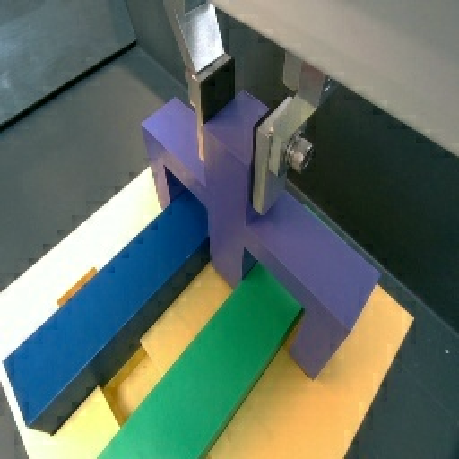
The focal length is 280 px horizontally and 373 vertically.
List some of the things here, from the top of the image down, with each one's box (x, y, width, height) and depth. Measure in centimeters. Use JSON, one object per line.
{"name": "blue block", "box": [4, 190, 206, 244], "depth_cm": 16.9}
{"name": "green block", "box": [100, 264, 201, 195], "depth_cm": 15.5}
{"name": "yellow wooden board", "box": [115, 265, 297, 194], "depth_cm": 17.7}

